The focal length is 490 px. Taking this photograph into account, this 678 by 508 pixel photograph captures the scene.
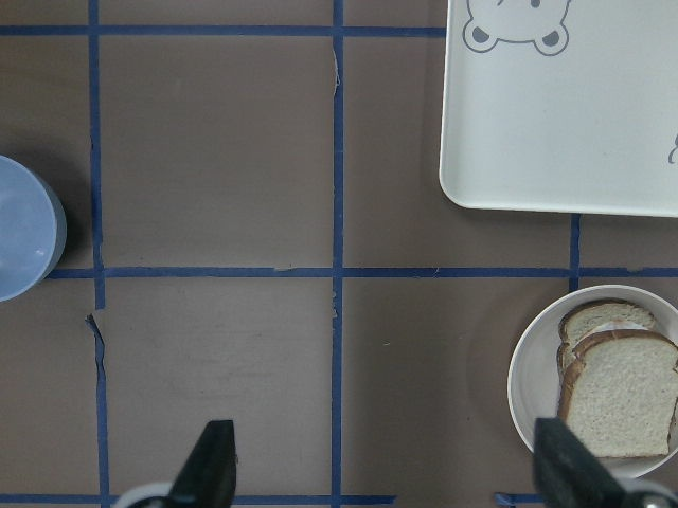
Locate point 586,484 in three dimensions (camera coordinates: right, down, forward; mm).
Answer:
(56, 52, 112)

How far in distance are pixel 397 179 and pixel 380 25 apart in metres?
0.150

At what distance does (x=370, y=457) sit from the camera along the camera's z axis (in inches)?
19.98

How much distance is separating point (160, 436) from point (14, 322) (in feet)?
0.613

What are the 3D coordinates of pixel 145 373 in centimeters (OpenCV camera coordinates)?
(-19.9, 11.9, 49.8)

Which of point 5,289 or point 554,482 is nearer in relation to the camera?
point 554,482

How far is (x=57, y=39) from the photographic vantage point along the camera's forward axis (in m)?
0.477

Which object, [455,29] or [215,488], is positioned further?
[455,29]

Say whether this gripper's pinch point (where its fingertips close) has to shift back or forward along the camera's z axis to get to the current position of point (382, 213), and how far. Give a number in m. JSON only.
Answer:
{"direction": "forward", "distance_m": 0.332}

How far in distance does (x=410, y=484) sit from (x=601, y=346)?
23.5 cm

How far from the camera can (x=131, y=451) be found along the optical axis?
0.503 meters

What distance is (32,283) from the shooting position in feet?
1.488

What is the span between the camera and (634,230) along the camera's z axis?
49.8 centimetres

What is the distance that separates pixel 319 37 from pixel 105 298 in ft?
1.102

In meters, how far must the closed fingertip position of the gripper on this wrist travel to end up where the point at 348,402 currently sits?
0.356

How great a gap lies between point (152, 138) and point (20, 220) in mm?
149

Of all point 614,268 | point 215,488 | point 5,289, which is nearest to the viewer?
point 215,488

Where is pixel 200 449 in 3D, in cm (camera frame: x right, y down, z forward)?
(-3.7, 5.0, 12.8)

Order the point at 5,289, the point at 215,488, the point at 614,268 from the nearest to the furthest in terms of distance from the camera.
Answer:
the point at 215,488 → the point at 5,289 → the point at 614,268

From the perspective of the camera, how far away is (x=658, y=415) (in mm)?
471

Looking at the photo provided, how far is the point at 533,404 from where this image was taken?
1.649 ft

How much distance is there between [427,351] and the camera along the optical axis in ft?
1.645

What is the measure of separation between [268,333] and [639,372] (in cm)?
35.5

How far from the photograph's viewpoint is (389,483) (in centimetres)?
50.9

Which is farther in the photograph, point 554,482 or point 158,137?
point 158,137

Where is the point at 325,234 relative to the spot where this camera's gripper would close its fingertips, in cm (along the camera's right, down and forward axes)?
(-2.9, -7.9, 33.3)

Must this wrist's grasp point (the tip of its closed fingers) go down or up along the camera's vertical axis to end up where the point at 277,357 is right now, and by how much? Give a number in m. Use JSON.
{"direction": "down", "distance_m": 0.045}
